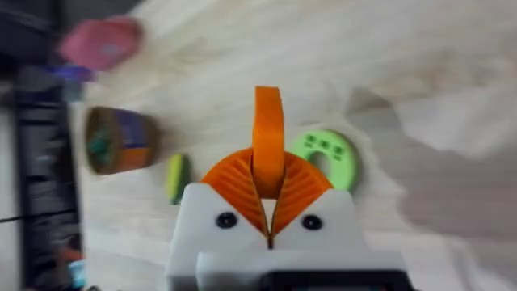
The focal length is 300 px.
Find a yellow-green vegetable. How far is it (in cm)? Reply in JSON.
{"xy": [175, 178], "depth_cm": 53.3}
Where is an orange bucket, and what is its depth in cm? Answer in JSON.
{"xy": [117, 140], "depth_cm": 54.4}
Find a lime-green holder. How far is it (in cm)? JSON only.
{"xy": [329, 155], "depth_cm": 35.2}
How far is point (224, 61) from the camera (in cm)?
48.8
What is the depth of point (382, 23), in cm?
33.4
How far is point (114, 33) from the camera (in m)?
0.613
